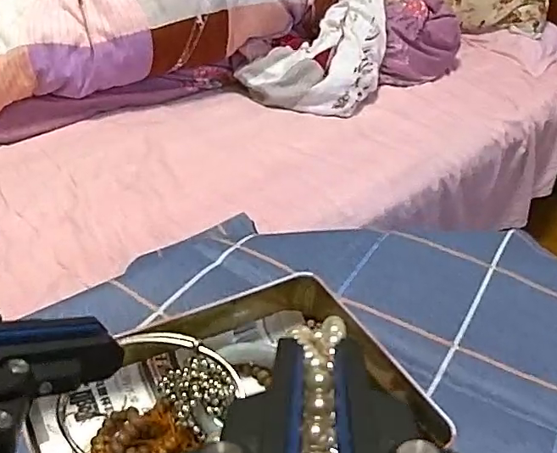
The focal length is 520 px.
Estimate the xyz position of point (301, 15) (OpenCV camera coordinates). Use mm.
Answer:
(44, -443, 1033)

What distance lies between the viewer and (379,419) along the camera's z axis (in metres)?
0.09

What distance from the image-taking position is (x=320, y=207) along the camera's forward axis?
2.373 feet

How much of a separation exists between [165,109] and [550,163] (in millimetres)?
976

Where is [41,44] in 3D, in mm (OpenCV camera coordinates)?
(-416, -314, 804)

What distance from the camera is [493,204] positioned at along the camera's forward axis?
1.04 meters

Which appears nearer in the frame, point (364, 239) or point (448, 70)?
point (364, 239)

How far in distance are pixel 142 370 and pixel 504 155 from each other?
0.93 meters

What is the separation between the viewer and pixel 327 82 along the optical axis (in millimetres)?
951

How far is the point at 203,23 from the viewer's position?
898 mm

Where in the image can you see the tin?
(415, 393)

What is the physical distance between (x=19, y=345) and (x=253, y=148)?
70.2 cm

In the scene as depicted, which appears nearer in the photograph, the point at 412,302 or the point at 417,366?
the point at 417,366

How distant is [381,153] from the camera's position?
33.90 inches

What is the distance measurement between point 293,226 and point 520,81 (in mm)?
885

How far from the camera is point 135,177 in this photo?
75.4 cm

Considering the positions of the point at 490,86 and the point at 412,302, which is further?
the point at 490,86

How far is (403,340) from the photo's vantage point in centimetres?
33.8

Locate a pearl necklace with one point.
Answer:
[317,441]
